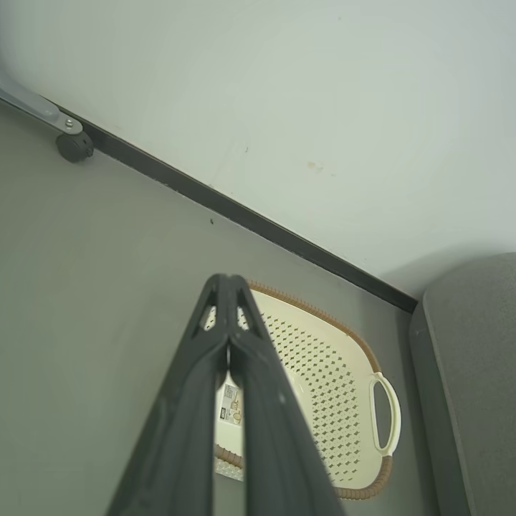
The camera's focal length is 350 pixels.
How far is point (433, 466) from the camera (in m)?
0.609
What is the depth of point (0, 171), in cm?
59.8
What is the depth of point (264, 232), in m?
0.802
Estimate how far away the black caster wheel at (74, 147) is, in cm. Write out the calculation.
True span ≈ 6.7 cm
Edge pixels: (58, 149), (93, 145)
Apparent span = √((93 − 58)² + (149 − 145)²) = 35 px
Distance from the camera = focal length × true span ÷ apparent span = 350 × 6.7 ÷ 35 = 67.0 cm
